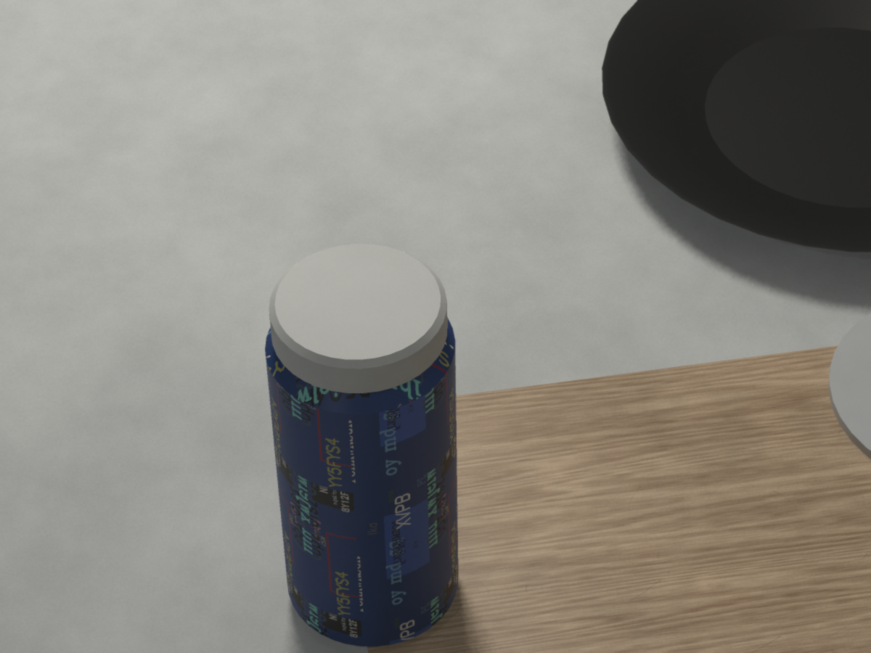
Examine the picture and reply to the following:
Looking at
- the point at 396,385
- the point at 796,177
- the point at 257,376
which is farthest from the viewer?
the point at 796,177

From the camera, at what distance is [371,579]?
79.0 cm

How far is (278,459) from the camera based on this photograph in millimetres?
776

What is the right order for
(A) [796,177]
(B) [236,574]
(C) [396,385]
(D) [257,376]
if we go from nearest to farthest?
(C) [396,385] < (B) [236,574] < (D) [257,376] < (A) [796,177]

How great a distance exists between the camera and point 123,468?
0.886 m

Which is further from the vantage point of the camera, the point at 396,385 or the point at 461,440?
the point at 461,440

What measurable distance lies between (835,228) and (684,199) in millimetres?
63

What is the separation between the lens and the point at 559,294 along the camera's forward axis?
95.0 cm

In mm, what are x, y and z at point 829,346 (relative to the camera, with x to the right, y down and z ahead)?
(157, 8, 926)

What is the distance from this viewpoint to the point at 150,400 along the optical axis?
0.911 metres

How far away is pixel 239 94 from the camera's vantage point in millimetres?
1043

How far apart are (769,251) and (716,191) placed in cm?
3.3

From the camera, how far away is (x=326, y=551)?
0.784 meters

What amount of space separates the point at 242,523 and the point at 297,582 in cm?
6.1

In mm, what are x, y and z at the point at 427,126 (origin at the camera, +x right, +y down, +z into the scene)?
(-4, -88, 1026)

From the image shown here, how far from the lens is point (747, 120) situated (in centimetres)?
101.9

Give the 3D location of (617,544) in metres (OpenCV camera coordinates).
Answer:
(0.067, 0.080, 0.855)

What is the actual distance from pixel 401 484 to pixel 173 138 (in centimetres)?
31.3

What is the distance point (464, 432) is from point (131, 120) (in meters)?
0.239

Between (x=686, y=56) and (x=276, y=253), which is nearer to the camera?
(x=276, y=253)

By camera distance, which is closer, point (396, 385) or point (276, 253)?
point (396, 385)

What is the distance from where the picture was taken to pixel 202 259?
96.8cm

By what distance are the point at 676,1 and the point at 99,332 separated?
1.020ft
